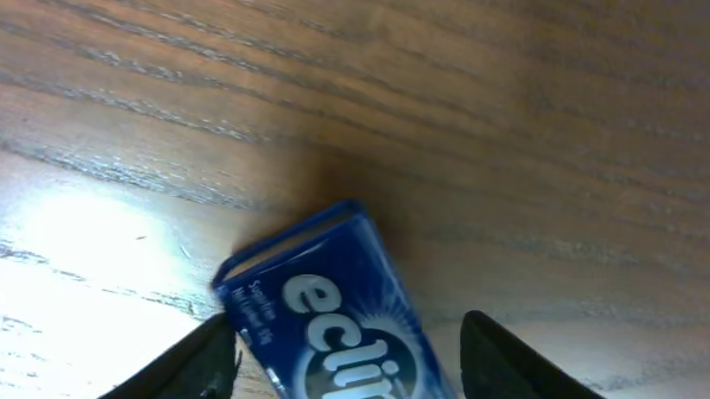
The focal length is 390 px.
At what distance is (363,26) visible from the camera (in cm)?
9.5

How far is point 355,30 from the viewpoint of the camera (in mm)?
95

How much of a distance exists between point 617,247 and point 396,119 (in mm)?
79

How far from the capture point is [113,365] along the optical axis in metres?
0.104

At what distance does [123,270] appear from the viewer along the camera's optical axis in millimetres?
99

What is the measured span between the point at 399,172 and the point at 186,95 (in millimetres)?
57

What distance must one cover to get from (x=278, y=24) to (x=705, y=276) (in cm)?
14.8

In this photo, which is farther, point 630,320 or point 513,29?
point 630,320

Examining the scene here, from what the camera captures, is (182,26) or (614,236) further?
(614,236)

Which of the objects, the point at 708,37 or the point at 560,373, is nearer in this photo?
the point at 560,373

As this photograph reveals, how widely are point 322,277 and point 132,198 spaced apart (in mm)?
54

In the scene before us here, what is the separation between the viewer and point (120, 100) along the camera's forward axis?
90 millimetres

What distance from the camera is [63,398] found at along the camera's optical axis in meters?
0.104

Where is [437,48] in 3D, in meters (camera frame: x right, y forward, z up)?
(0.021, 0.098, 0.038)

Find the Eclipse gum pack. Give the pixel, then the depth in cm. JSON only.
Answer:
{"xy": [335, 335], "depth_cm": 8.5}

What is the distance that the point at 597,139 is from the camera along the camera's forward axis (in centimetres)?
10.9

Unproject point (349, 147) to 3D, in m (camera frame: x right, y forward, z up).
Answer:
(-0.002, 0.100, 0.013)

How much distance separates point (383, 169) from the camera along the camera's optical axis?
10.3 centimetres
